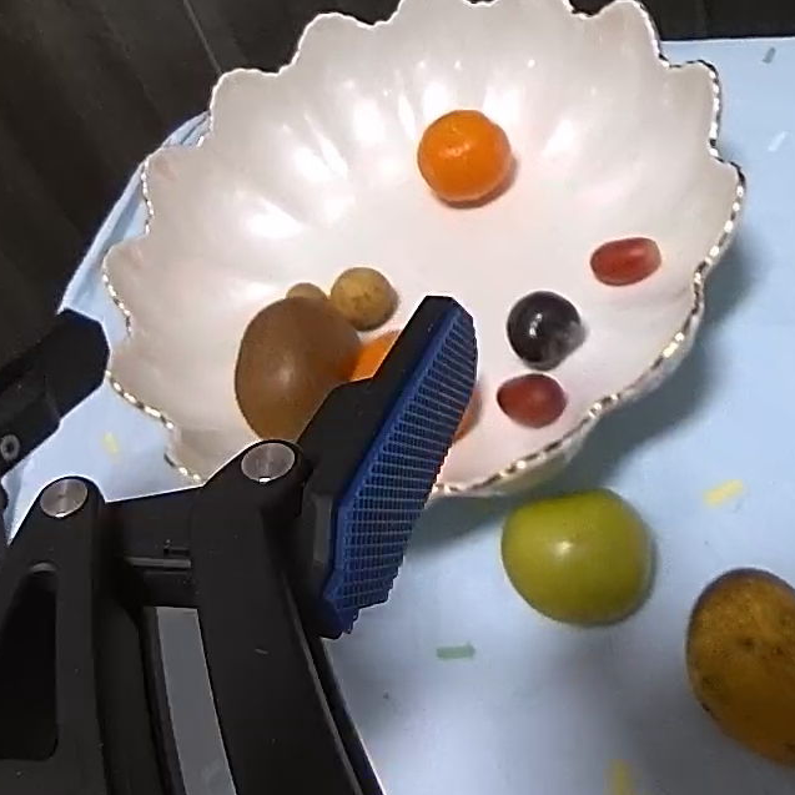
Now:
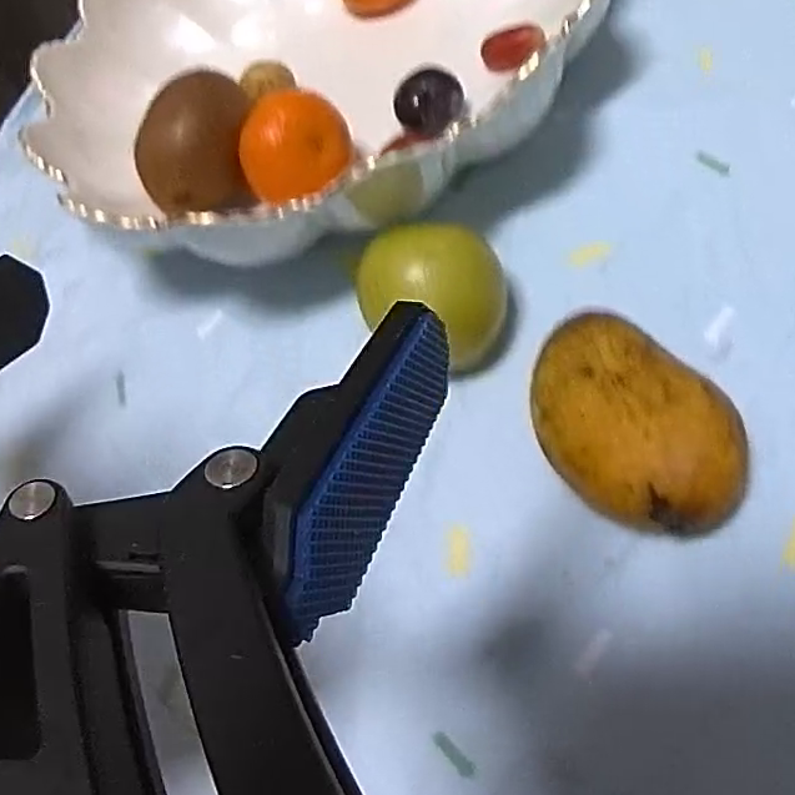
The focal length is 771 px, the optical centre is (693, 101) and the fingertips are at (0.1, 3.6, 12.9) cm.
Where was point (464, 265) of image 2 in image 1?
[613, 538]
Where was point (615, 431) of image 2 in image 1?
[779, 700]
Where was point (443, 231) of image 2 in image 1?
[587, 500]
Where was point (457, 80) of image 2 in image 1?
[573, 307]
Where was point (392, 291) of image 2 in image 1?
[544, 573]
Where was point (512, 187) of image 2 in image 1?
[640, 424]
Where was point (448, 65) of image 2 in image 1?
[563, 291]
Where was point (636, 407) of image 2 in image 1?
out of view
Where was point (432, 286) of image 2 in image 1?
[585, 564]
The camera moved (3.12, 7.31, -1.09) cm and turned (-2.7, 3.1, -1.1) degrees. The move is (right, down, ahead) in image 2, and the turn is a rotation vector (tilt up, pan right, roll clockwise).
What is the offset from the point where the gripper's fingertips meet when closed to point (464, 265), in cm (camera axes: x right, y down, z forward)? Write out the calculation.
Match in image 1: (613, 538)
Lens distortion: too large to triangulate
Depth ~ 21.8 cm
Right of the camera ~ -6.8 cm
Down from the camera ~ 4.9 cm
From the fingertips = (right, down, depth) - fingertips = (-6.8, 4.9, 21.8) - (0.1, 3.6, 12.9) = (-6.9, 1.3, 8.9) cm
Is that point where the fingertips would close? no
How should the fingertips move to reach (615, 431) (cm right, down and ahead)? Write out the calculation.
Match in image 1: (779, 700)
Lens distortion: too large to triangulate
Depth ~ 18.2 cm
Right of the camera ~ -2.0 cm
Down from the camera ~ 8.3 cm
From the fingertips = (right, down, depth) - fingertips = (-2.0, 8.3, 18.2) - (0.1, 3.6, 12.9) = (-2.1, 4.7, 5.3) cm
Is that point where the fingertips would close? no
